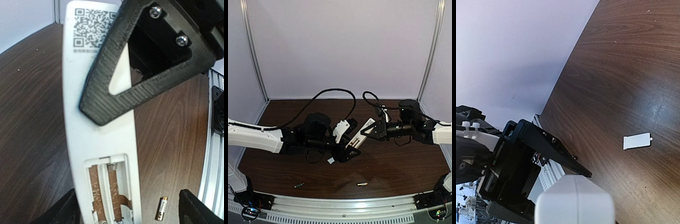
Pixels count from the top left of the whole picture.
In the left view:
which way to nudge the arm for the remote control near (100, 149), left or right left
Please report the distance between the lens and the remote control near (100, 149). 7.3 cm
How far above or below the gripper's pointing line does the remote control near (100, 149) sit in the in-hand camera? up 4.2 cm
